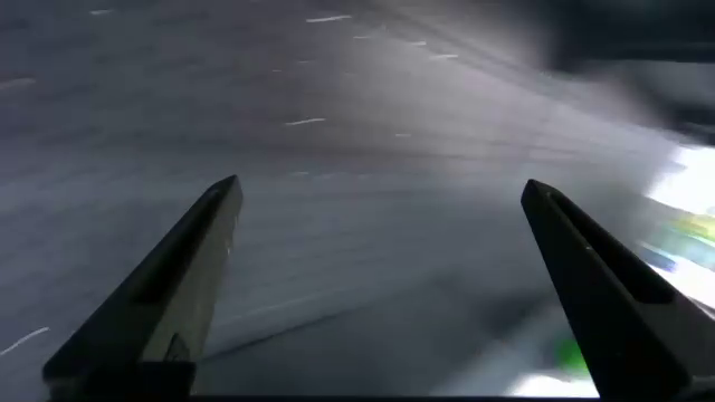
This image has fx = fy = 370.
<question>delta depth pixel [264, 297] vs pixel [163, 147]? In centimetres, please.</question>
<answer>12.6</answer>
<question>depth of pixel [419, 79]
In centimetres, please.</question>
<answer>35.4</answer>
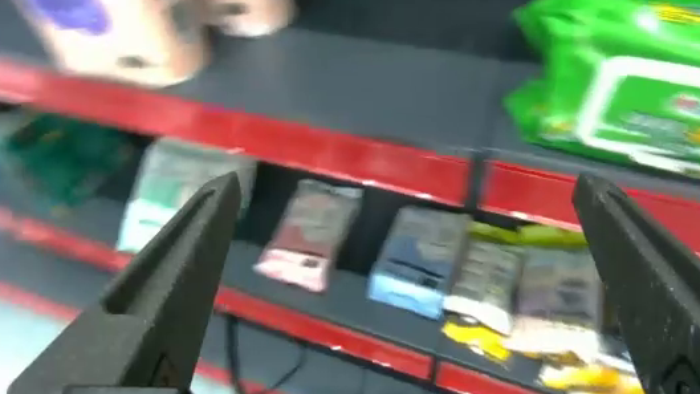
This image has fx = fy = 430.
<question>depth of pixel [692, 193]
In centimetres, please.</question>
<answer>27.6</answer>
